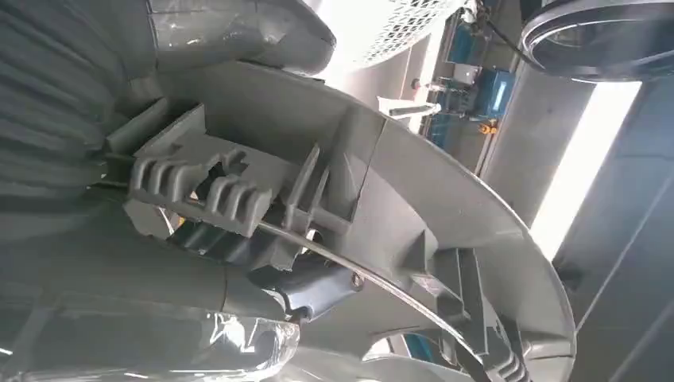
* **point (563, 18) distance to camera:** 7.7 inches.
